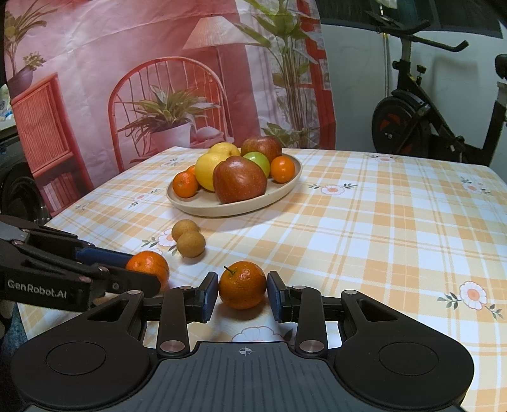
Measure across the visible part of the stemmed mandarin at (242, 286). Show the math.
Physical span ≈ 3.2 cm
Edge pixels: (242, 260), (242, 310)
Apparent span = 310 − 260 = 50 px
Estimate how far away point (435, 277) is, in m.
0.143
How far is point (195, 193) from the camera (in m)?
0.354
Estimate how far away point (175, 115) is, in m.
0.719
